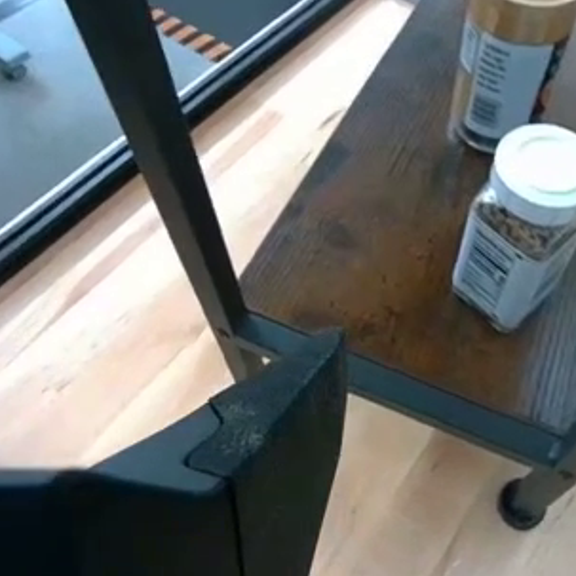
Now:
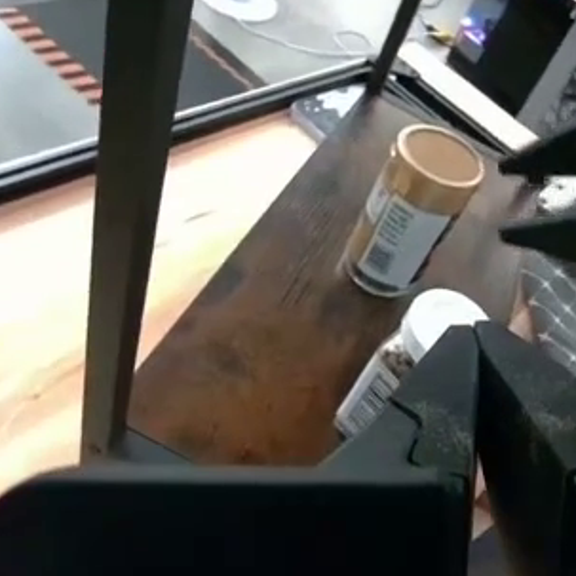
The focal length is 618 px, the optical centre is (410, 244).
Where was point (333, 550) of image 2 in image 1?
on the gripper
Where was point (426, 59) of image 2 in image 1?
out of view
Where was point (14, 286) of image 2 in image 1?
hidden
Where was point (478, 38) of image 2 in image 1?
out of view
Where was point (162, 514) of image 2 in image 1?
on the gripper
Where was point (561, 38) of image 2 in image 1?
out of view
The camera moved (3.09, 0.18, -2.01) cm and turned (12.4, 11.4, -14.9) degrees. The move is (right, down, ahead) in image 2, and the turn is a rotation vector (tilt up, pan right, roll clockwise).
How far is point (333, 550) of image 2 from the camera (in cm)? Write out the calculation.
Match in image 1: it moves with the camera, so can't triangulate
Estimated depth: about 3.5 cm
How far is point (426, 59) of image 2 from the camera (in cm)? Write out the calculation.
Match in image 1: out of view, so can't triangulate
Estimated depth: about 94.2 cm
